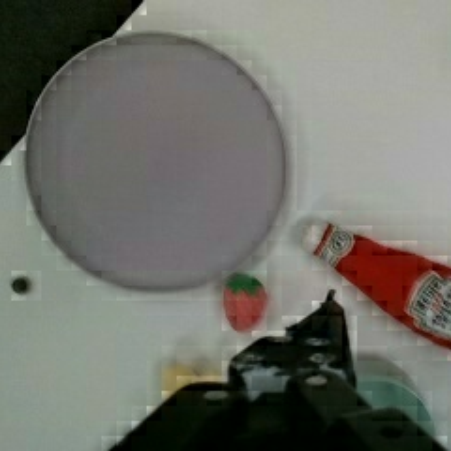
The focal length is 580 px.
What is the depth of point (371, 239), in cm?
57.4
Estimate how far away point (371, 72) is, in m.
0.581
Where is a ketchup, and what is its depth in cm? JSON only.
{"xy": [410, 286], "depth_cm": 52.3}
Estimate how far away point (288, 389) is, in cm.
10.8
